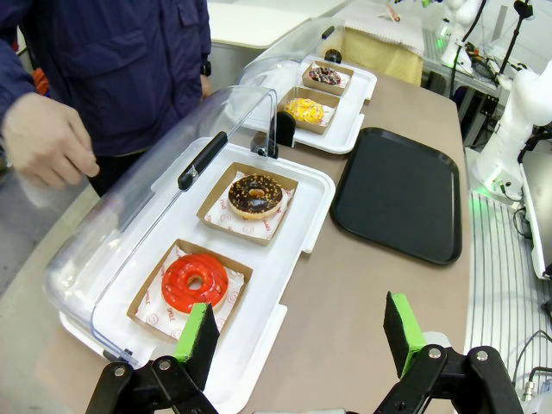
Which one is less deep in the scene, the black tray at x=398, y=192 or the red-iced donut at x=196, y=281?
red-iced donut
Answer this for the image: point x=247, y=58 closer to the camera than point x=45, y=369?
No
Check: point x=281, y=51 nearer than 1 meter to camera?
Yes
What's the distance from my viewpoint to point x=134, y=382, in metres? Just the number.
0.089
